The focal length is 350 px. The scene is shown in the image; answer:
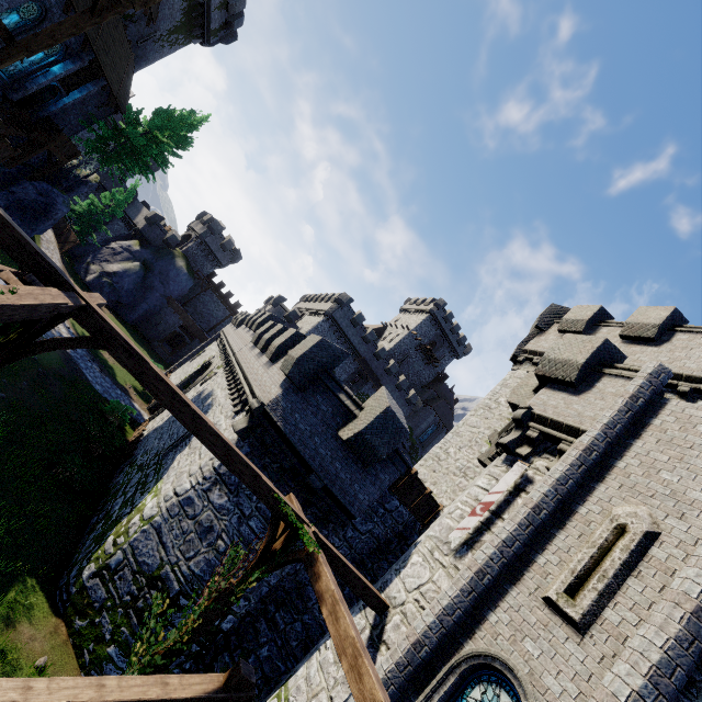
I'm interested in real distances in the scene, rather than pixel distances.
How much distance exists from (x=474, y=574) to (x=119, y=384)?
28.7 meters

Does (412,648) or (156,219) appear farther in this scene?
(156,219)

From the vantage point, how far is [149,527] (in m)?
11.5

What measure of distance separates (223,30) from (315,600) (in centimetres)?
4635

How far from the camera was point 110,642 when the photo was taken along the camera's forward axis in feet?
33.4

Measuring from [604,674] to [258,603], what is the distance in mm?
10131

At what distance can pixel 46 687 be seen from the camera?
16.3ft

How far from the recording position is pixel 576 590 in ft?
22.6

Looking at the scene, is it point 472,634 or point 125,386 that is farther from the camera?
point 125,386

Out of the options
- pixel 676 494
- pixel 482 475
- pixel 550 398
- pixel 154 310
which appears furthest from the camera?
pixel 154 310

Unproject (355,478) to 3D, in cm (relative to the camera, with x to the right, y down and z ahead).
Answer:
(16, 422, 1159)

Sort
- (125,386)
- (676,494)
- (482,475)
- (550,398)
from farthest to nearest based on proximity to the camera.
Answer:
(125,386)
(482,475)
(550,398)
(676,494)

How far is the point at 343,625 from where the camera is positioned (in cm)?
520

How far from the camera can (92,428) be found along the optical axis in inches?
715

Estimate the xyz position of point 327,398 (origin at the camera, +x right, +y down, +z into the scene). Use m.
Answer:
(-0.82, 1.65, 12.16)

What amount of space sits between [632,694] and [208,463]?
38.1ft

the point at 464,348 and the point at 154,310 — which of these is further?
the point at 464,348

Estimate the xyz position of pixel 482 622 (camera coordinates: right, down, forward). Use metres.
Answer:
(2.76, 5.73, 7.40)

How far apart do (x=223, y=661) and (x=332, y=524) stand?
5.23 metres

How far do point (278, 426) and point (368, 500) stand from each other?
3.96m

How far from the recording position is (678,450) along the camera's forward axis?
7.88 meters

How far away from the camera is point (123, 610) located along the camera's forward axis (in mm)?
10492

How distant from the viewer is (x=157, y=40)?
30.4m
